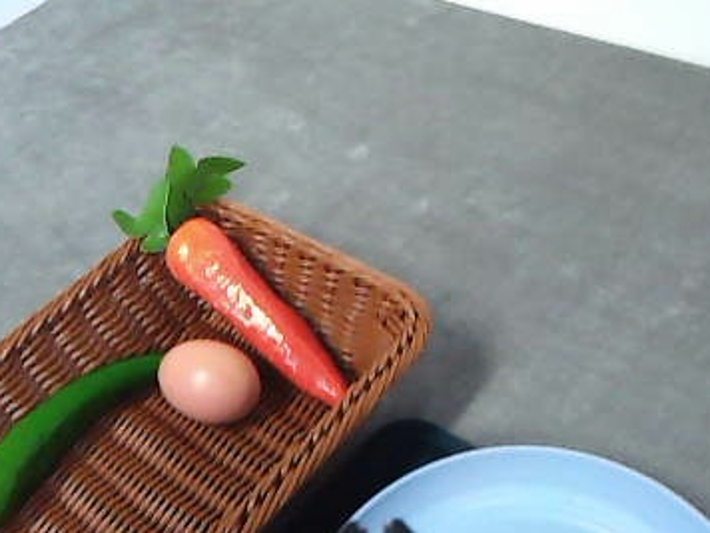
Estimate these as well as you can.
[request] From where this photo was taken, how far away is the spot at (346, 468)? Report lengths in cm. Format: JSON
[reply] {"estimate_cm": 46.3}
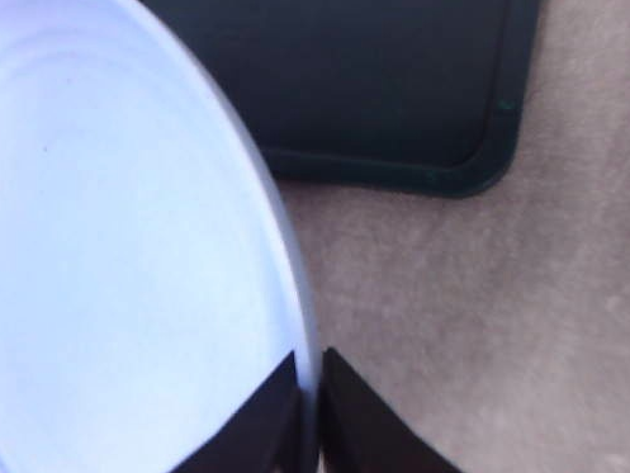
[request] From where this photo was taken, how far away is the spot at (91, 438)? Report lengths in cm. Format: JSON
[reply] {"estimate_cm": 17.8}
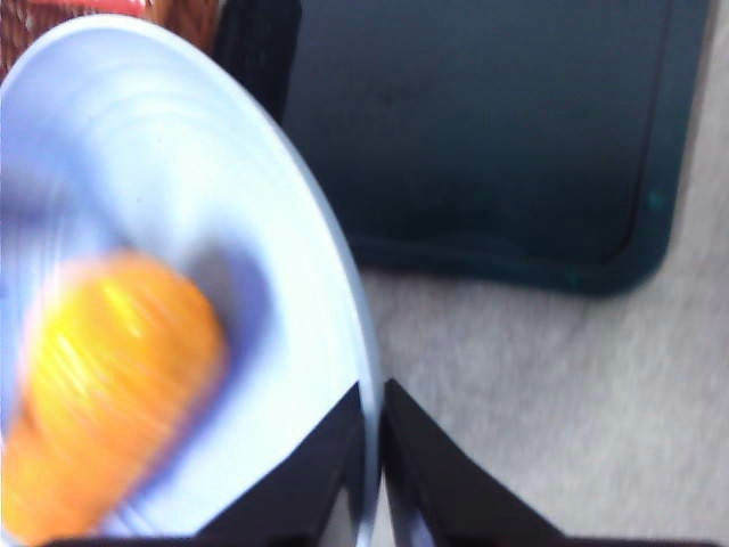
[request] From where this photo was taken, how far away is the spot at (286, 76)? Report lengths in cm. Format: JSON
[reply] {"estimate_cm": 30.5}
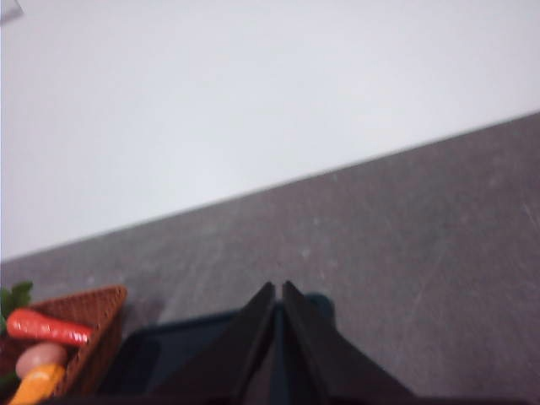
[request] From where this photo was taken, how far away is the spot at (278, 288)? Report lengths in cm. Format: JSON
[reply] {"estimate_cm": 49.1}
